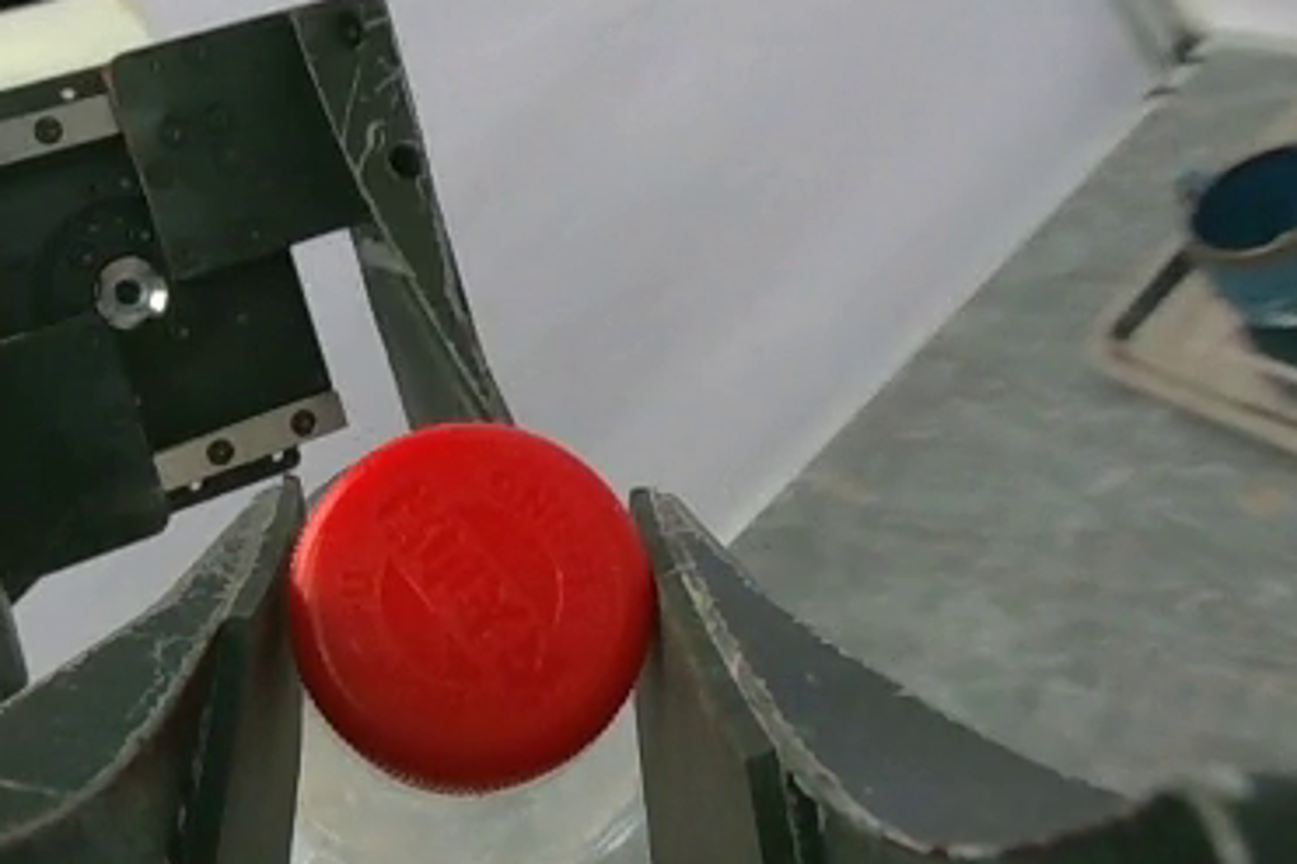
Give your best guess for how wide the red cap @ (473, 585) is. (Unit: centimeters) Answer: 3.0 centimeters
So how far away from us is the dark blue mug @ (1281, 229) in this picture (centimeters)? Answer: 69.1 centimeters
